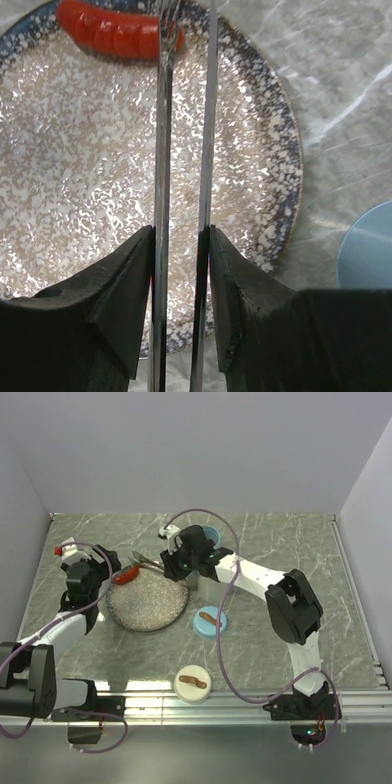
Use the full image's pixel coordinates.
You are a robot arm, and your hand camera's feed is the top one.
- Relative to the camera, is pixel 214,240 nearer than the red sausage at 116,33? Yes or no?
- yes
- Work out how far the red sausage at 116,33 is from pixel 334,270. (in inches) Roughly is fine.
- 9 in
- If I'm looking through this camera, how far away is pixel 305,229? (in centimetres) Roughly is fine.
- 23 cm
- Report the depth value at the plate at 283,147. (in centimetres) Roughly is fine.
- 22 cm
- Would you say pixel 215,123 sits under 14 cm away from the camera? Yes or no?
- no
